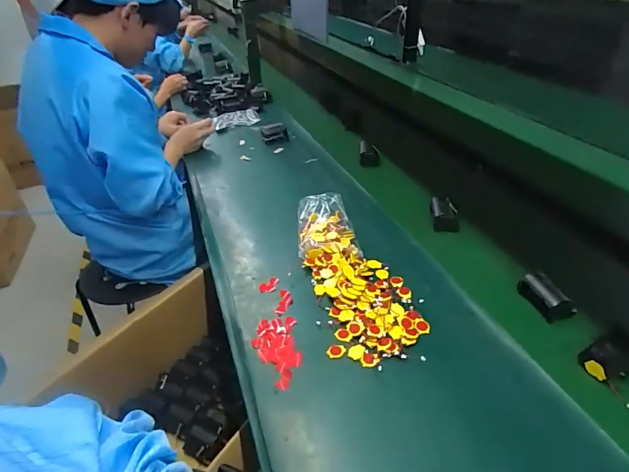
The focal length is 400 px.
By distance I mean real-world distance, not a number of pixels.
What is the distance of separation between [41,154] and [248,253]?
0.579 m

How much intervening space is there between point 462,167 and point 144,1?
850 millimetres

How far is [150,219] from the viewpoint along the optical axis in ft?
3.336

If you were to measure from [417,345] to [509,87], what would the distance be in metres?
1.460

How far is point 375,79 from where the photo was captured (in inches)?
70.81

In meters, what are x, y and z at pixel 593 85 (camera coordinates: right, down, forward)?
(1.015, -0.548, 1.512)

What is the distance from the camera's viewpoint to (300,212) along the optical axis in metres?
0.810

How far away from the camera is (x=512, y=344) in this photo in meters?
0.537

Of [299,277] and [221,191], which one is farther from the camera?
[221,191]

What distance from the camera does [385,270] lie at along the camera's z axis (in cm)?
66.8

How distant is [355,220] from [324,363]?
0.373 metres

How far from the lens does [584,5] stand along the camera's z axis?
145.0cm

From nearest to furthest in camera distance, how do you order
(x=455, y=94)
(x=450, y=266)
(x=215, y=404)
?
(x=450, y=266), (x=215, y=404), (x=455, y=94)

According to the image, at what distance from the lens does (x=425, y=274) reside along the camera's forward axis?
0.663 m

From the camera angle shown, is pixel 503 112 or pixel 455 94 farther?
pixel 455 94

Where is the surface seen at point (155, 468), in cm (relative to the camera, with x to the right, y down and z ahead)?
(-13.4, 19.6, 33.3)

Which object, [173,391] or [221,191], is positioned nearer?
[173,391]

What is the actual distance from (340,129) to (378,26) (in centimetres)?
165.8

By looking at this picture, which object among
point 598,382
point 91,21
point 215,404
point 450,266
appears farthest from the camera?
point 91,21

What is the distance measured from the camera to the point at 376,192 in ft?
2.979

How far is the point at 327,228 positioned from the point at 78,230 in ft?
2.229

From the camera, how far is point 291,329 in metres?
0.590

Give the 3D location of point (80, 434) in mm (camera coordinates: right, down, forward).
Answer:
(-187, 159, 313)
